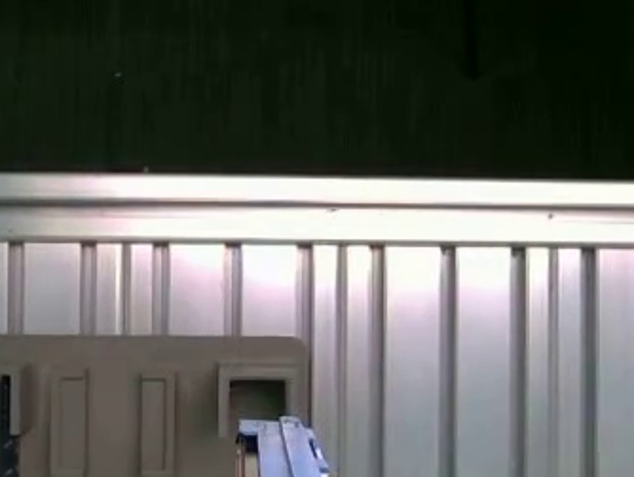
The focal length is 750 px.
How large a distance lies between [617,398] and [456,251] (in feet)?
0.400

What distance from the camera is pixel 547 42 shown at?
130.3 cm

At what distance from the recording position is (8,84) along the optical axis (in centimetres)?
120.6

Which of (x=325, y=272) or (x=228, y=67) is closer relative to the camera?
(x=325, y=272)

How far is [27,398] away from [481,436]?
24.6 cm

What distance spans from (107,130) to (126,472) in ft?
3.020

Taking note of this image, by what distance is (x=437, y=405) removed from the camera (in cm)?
41.8

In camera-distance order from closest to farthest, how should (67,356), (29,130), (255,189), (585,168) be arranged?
(67,356), (255,189), (29,130), (585,168)

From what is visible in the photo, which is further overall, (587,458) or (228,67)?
(228,67)

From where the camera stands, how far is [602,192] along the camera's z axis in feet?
1.423

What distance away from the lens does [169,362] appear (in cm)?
39.3

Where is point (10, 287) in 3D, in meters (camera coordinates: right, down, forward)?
(-0.167, 0.027, 0.395)

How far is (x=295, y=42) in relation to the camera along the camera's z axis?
1.257 m

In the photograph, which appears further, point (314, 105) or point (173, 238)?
point (314, 105)

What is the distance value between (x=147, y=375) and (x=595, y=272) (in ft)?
0.833

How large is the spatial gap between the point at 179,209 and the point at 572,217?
0.219m

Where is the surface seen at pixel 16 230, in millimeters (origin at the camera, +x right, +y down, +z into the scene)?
(-164, -4, 398)

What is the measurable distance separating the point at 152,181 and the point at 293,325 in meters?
0.110

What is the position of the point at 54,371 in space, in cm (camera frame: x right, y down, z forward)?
(-13.7, 6.9, 37.9)

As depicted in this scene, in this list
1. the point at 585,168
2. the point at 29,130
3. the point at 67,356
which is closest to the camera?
the point at 67,356

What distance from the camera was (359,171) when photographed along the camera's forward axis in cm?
126.2

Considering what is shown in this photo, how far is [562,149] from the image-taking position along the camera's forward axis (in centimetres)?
129.7

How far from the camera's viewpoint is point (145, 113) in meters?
1.227
